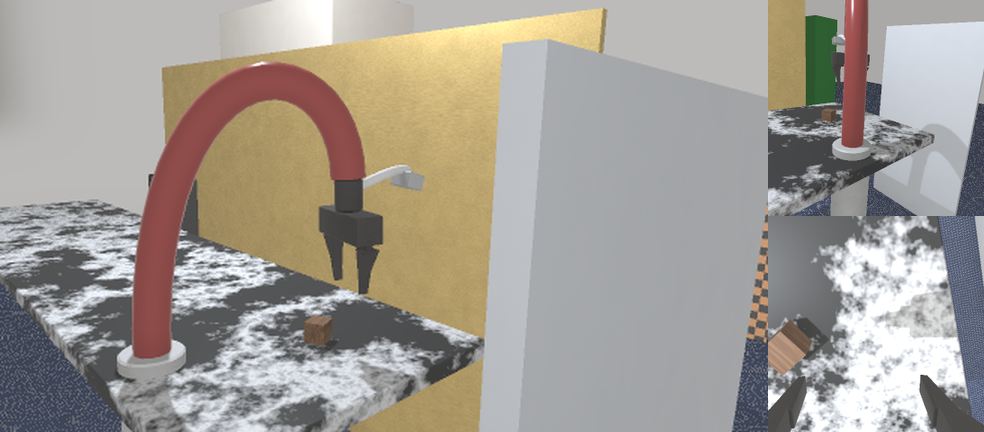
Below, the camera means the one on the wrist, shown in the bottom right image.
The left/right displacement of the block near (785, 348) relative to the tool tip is 7.6 centimetres left.
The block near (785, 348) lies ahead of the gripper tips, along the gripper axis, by 7.5 centimetres.
